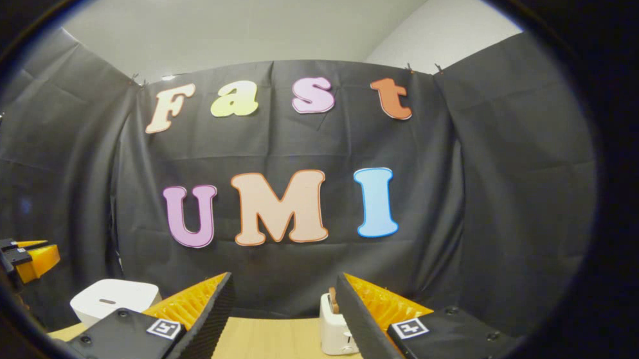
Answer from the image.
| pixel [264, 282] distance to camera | 694mm. |
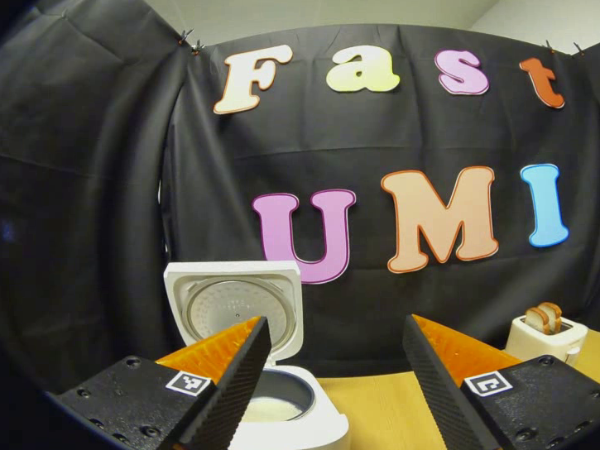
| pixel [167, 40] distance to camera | 675mm. |
